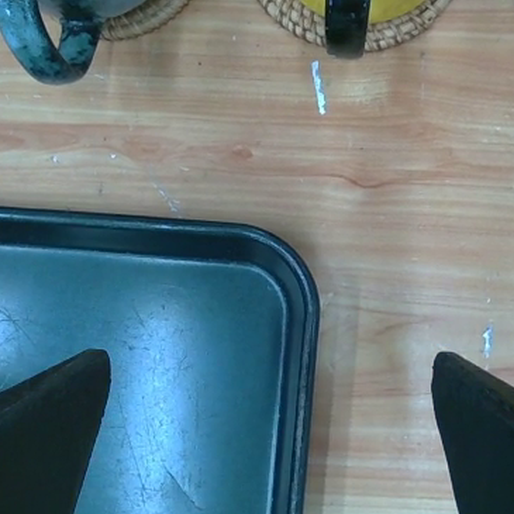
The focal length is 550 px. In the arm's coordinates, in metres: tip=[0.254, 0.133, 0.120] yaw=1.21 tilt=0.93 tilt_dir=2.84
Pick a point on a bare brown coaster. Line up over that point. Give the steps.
Bare brown coaster: at (303, 23)
Going straight down, the gripper lands at: (292, 352)
Gap right in the image ~ 0.005 m
Gap up in the image ~ 0.154 m
Image right, in the arm's axes = (cos(yaw), sin(yaw)) = (cos(1.21), sin(1.21)) = (0.353, 0.936)
Image up, in the arm's axes = (-sin(yaw), cos(yaw)) = (-0.936, 0.353)
Move = gap right * image right + gap up * image up = 0.005 * (0.353, 0.936) + 0.154 * (-0.936, 0.353) = (-0.142, 0.059) m
New position = tip + move = (0.254, 0.133) + (-0.142, 0.059) = (0.112, 0.192) m
Distance to move = sqrt((-0.142)**2 + 0.059**2) = 0.154 m
Lined up before moving (within 0.02 m)? 0.154 >= 0.02, so no
